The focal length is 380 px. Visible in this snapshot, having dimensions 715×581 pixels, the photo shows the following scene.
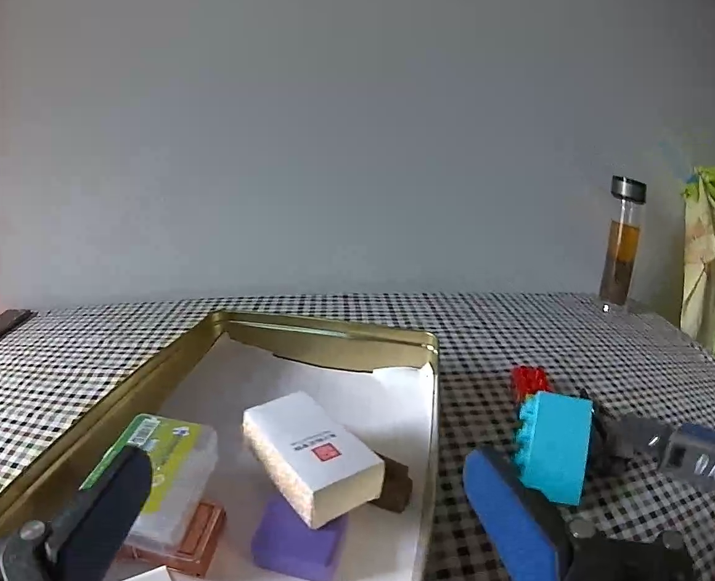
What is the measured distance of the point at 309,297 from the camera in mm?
499

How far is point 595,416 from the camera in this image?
22.1 centimetres

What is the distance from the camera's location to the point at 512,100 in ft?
1.528

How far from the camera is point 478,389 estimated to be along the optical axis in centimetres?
31.0

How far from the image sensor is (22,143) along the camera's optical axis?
14.90 inches

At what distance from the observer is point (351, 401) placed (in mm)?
278

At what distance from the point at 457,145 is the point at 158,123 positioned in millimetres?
401

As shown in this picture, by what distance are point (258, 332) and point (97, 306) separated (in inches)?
12.55

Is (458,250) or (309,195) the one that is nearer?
(309,195)

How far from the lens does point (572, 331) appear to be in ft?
1.436

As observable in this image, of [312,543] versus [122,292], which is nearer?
[312,543]

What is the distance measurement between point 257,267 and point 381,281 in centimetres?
17.3

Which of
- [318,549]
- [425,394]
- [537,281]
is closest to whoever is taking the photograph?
[318,549]

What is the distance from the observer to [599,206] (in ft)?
1.745

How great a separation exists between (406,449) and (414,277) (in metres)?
0.332

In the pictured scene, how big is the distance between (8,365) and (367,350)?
0.408 metres

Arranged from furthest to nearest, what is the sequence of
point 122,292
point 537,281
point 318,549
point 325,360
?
point 537,281, point 122,292, point 325,360, point 318,549

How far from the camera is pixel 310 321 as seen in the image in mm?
311

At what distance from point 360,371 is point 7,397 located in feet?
1.148

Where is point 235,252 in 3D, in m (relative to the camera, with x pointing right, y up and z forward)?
(-0.164, 0.054, 0.491)

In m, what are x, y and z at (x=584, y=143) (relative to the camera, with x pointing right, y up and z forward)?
(0.369, 0.246, 0.495)

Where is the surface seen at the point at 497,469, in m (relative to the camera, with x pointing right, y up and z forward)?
(0.039, -0.046, 0.088)

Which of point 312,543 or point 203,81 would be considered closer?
point 312,543
